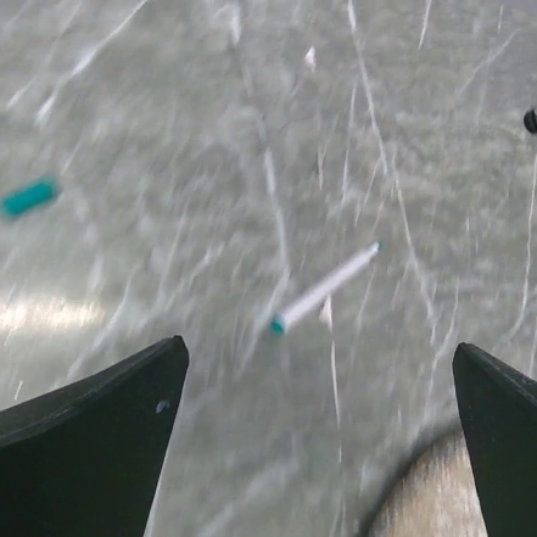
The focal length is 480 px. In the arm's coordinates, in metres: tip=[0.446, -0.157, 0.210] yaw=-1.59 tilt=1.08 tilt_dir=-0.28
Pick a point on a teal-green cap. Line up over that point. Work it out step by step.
Teal-green cap: pixel (28, 196)
Where the gripper would land: (205, 356)
Offset right in the image ≈ -0.109 m
Offset up in the image ≈ 0.091 m
Image right, in the arm's axes = (cos(yaw), sin(yaw)) = (cos(-1.59), sin(-1.59)) = (-0.019, -1.000)
Image up, in the arm's axes = (-sin(yaw), cos(yaw)) = (1.000, -0.019)
Move = offset right * image right + offset up * image up = -0.109 * (-0.019, -1.000) + 0.091 * (1.000, -0.019) = (0.093, 0.107) m
Target = tip + move = (0.446, -0.157) + (0.093, 0.107) = (0.539, -0.050) m
Distance to move = sqrt(0.093^2 + 0.107^2) = 0.142 m
Lined up already (within 0.02 m)? 0.142 >= 0.02, so no
